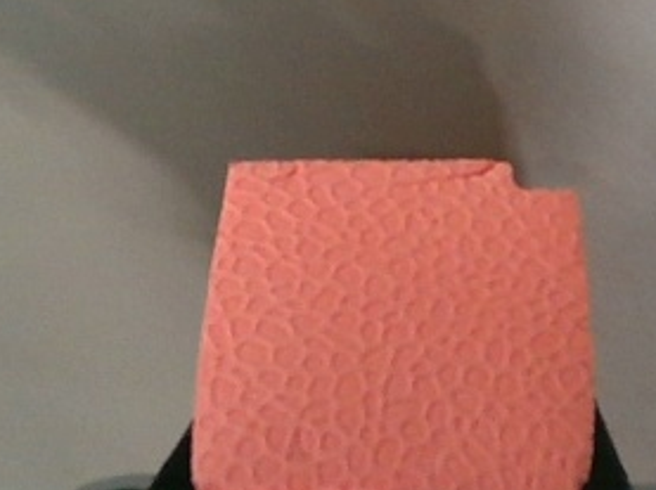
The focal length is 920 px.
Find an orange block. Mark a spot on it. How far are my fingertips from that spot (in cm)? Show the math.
Where the fingertips would meet: pixel (404, 463), depth ≈ 16.4 cm
Orange block: pixel (399, 377), depth ≈ 13.6 cm
Forward = object depth - fingertip depth = 13.6 - 16.4 = -2.8 cm
Right of the fingertips ≈ 0.1 cm
Down from the fingertips ≈ -2.4 cm
Total distance = √(forward² + right² + down²) = √((-2.8)² + 0.1² + (-2.4)²) = 3.7 cm
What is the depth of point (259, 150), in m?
0.198
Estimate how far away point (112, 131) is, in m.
0.202
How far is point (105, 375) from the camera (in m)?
0.247
